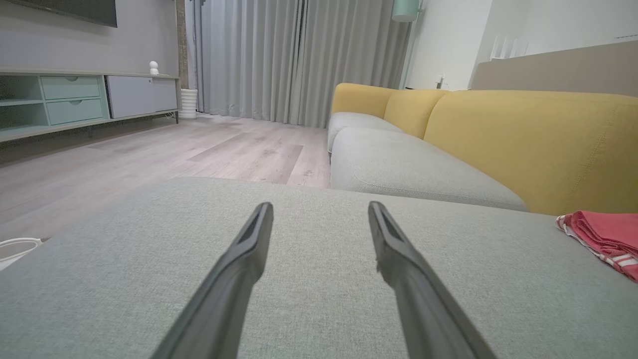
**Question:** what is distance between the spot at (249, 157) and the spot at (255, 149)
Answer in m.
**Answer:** 0.27 m.

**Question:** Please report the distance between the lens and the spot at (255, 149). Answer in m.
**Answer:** 2.11 m.

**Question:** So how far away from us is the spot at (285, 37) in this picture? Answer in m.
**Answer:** 3.33 m.

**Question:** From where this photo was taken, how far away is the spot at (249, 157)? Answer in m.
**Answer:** 1.87 m.

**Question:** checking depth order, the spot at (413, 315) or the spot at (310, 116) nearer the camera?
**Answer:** The spot at (413, 315).

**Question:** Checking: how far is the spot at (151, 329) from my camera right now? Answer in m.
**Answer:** 0.18 m.

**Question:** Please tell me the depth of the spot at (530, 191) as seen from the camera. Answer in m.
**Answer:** 0.76 m.

